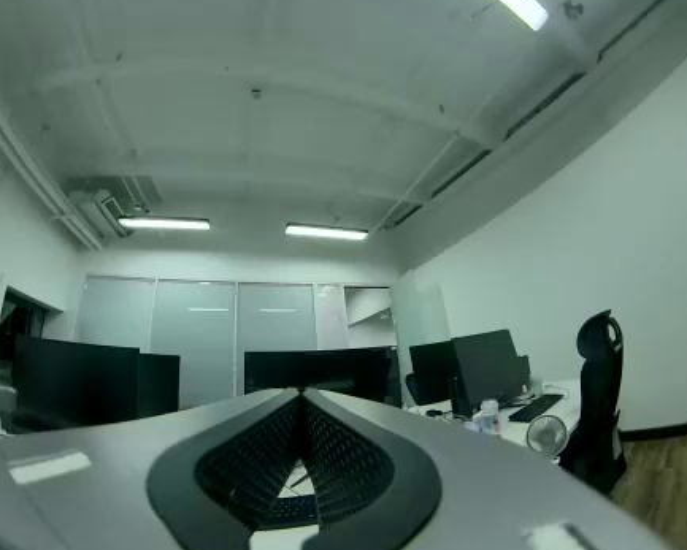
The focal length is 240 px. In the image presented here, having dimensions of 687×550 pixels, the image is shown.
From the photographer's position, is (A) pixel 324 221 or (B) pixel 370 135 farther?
(A) pixel 324 221

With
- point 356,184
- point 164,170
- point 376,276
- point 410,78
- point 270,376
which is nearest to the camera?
point 270,376

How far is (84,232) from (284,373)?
12.046 feet

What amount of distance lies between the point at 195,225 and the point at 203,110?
4.352 ft

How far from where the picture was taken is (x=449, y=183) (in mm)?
3435

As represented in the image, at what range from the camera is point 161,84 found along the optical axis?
4.943ft

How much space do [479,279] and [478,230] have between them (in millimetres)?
623

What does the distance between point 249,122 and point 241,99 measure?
288 mm

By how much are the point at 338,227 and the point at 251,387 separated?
103.21 inches

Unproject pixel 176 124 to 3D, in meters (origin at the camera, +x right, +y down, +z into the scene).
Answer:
(-1.768, -1.683, 1.978)

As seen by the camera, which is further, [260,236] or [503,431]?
[260,236]

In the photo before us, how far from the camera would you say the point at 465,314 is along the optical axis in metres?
3.071

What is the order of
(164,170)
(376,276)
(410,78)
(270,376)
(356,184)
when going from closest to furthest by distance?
(270,376) → (410,78) → (164,170) → (356,184) → (376,276)

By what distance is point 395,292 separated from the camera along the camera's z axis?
3908mm

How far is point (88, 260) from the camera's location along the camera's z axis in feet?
7.872

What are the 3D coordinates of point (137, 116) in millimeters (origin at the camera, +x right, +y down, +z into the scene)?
(-2131, -1733, 1702)

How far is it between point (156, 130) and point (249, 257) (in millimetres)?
2122

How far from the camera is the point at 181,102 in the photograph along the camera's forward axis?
1.761 metres

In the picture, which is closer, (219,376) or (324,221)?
(219,376)

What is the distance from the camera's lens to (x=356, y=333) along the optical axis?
3.747 m

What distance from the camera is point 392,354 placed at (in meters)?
0.962

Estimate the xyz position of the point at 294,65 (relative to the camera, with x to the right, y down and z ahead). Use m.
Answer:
(-0.369, -1.848, 1.680)

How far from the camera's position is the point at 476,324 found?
2.904 m
